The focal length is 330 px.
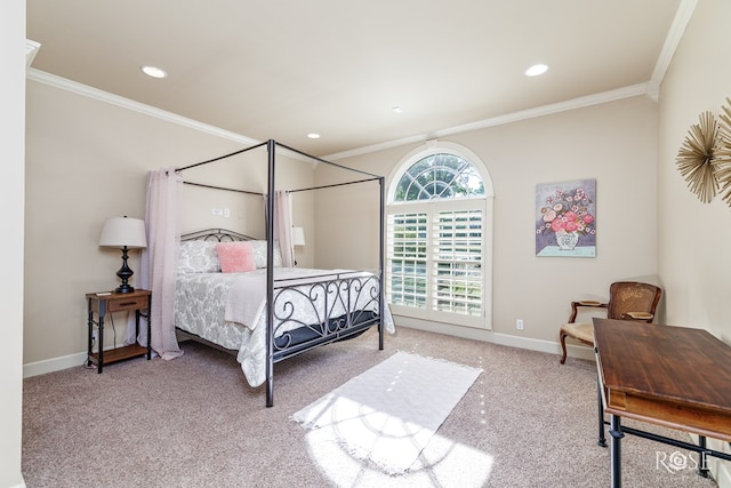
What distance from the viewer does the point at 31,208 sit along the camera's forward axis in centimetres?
285

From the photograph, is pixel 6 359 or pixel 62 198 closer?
pixel 6 359

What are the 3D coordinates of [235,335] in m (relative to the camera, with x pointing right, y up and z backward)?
(-1.05, -0.74, -2.63)

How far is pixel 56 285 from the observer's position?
2.99m

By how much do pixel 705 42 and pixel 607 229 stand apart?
5.84 ft

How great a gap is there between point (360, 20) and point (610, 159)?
9.02 ft

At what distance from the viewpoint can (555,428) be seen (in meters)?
2.08

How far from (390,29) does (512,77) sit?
1.30m

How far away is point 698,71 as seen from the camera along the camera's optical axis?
1.94 m

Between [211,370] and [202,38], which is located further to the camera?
[211,370]

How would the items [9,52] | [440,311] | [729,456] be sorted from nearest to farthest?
[729,456] < [9,52] < [440,311]

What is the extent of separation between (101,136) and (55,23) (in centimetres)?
121

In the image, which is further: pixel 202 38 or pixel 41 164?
pixel 41 164

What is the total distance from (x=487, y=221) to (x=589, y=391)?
1.99 m

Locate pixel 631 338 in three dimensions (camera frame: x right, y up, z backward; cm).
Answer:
(120, -43, -147)

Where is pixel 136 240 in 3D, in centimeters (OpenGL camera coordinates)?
(-221, 3, -314)

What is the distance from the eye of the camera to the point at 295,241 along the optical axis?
15.7 ft

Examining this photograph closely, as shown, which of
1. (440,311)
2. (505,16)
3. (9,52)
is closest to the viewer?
(9,52)

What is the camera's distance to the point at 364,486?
1.58 metres

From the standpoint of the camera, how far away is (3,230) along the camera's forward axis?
141cm

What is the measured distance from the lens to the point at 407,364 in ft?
10.5

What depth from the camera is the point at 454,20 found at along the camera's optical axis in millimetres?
2182

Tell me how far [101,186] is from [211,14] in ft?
7.19
